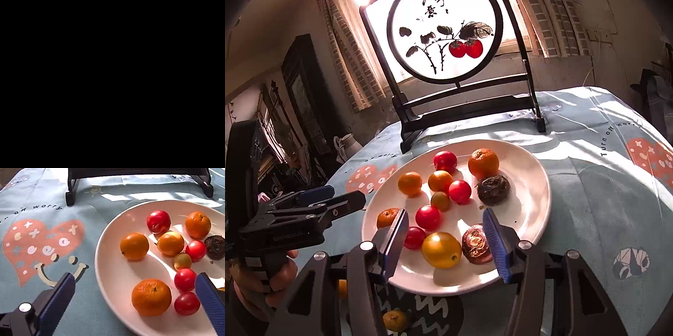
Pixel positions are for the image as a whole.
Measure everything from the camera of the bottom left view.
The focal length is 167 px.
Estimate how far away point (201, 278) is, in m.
0.10
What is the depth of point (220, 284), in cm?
20.5
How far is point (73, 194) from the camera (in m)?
0.35
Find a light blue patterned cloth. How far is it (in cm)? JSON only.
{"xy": [26, 246], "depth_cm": 23.4}
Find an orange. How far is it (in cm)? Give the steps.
Location: (134, 245)
Edge pixels: (119, 246), (149, 246)
Size in the image = 149 - 119 = 30 px
Real size ~ 4.0 cm
Depth = focal length * real size / size in the image = 167 * 4.0 / 30 = 22.3 cm
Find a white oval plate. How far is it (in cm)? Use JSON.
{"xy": [206, 332], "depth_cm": 15.3}
